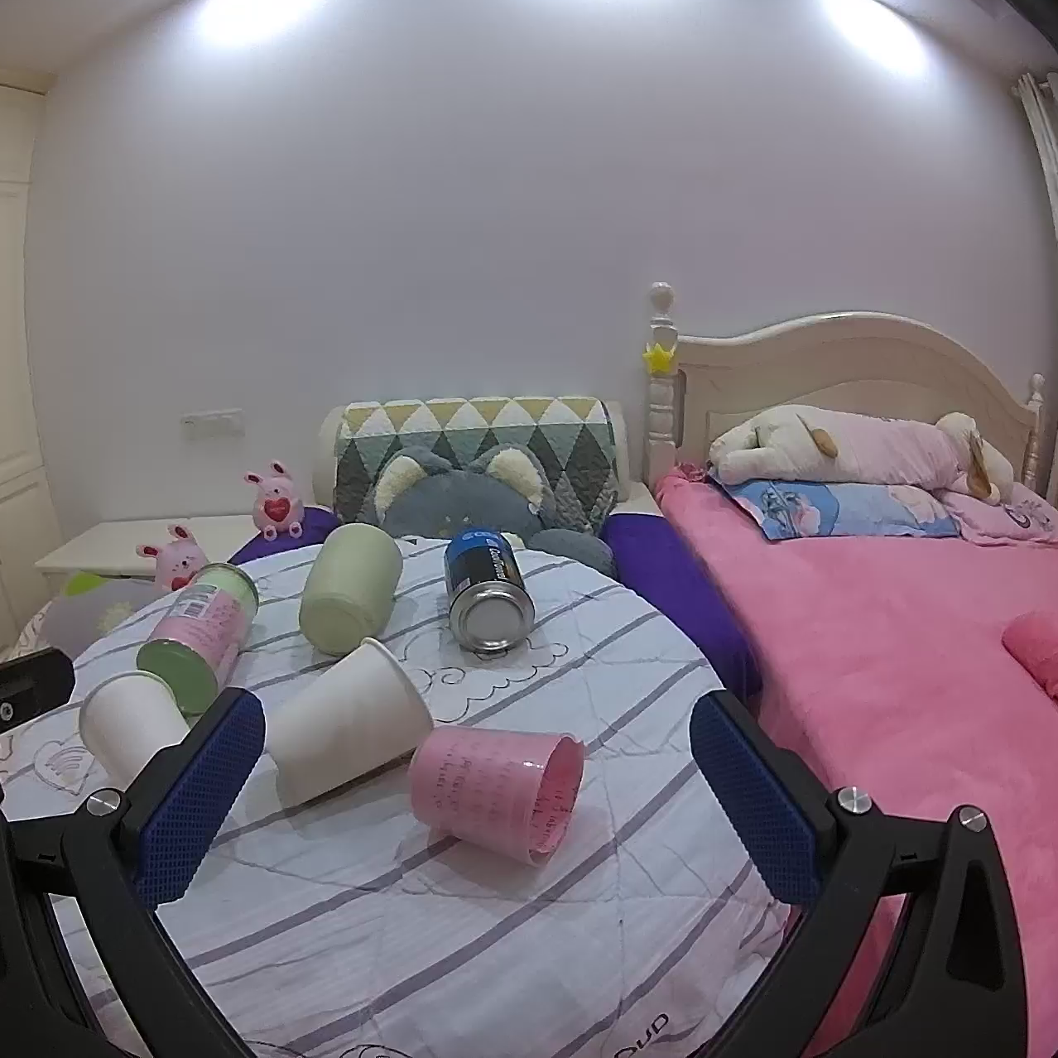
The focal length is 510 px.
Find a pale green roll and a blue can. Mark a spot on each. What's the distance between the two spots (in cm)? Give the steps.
Pale green roll: at (348, 600), depth ≈ 36.9 cm
Blue can: at (485, 584), depth ≈ 36.8 cm
Offset across the image ≈ 10.2 cm
Depth offset = 36.9 - 36.8 = 0.1 cm
Distance = sqrt(offset across the image^2 + depth offset^2) = sqrt(10.2^2 + 0.1^2) = 10.2 cm
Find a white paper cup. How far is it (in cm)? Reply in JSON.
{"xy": [361, 715], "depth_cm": 25.3}
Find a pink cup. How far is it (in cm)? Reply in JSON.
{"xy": [504, 791], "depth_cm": 19.9}
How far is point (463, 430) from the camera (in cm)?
115.0
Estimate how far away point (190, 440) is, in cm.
139.1
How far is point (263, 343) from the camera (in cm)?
125.2
